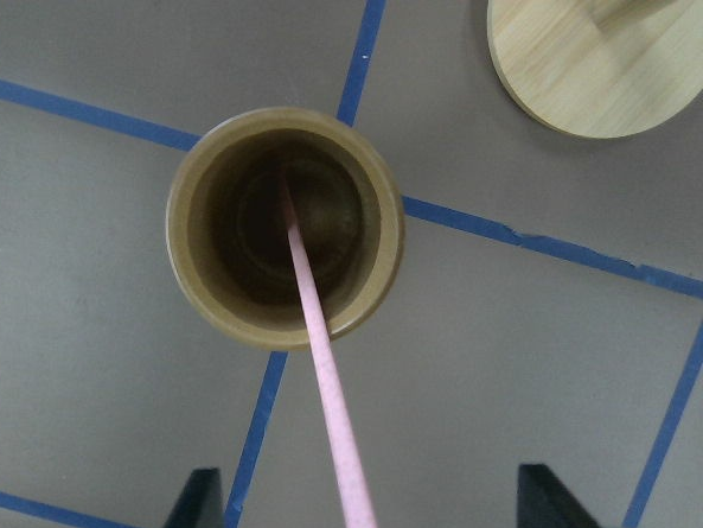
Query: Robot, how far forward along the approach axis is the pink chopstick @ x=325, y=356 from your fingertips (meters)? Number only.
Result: 0.020
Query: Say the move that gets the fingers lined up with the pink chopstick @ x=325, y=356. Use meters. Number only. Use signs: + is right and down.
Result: -0.012, -0.033
